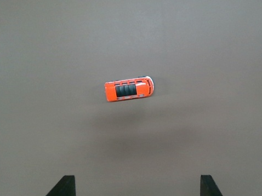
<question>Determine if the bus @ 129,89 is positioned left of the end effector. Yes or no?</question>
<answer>yes</answer>
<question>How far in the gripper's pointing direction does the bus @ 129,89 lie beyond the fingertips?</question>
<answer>Roughly 36.3 centimeters ahead of the tips.</answer>
